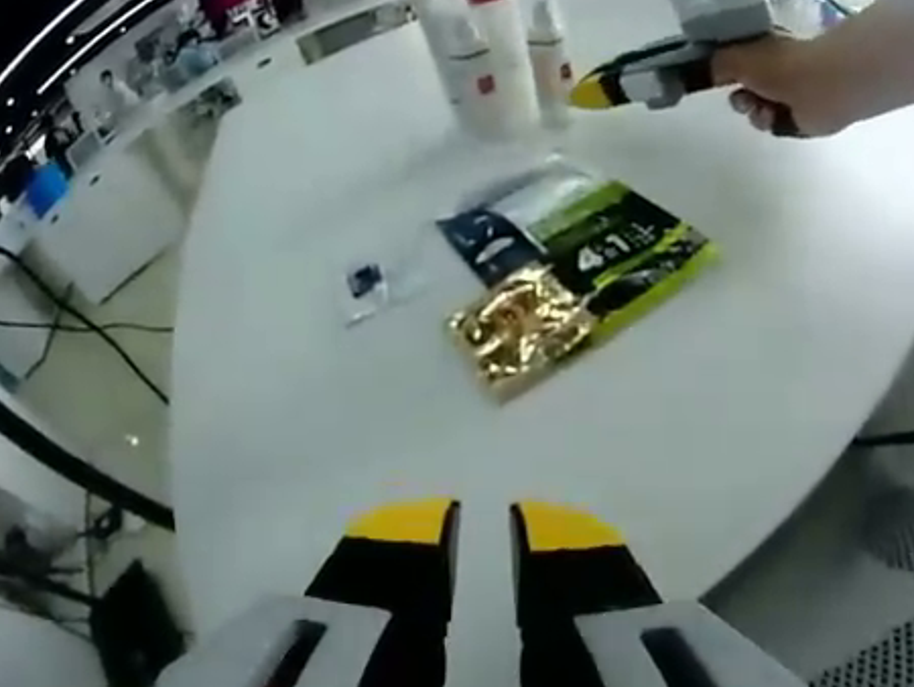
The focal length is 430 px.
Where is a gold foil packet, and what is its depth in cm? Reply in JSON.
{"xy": [529, 324], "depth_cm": 21.3}
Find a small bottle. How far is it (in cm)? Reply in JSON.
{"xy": [551, 64], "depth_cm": 31.0}
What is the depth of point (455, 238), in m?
0.275
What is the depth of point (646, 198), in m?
0.265
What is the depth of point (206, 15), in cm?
300.4
